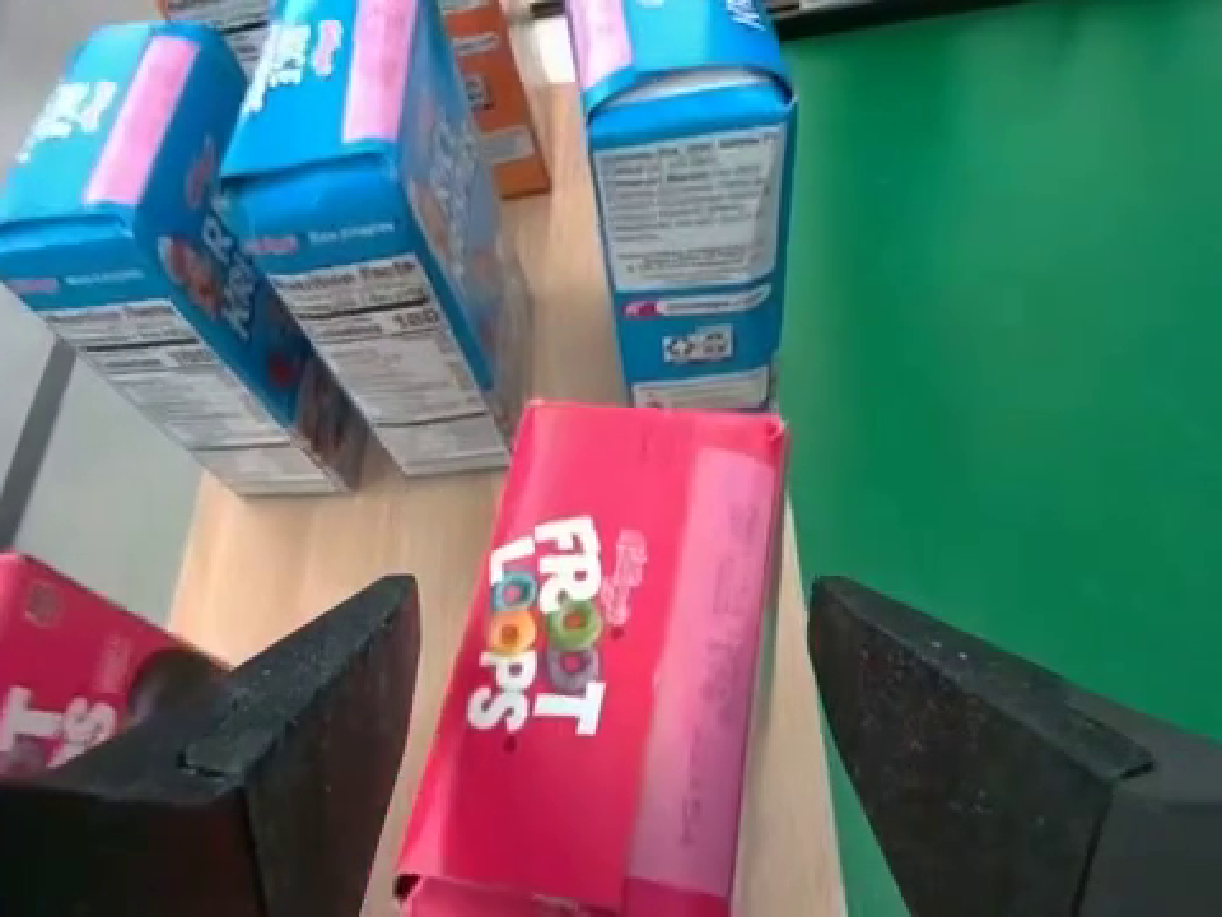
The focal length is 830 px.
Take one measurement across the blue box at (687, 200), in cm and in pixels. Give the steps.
Real size ~ 3.8 cm
Edges: (600, 214), (786, 186)
Apparent size = sqrt((786 - 600)**2 + (214 - 186)**2) = 188 px
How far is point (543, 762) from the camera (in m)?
0.096
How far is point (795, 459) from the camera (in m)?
0.407
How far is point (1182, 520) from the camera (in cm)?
35.4
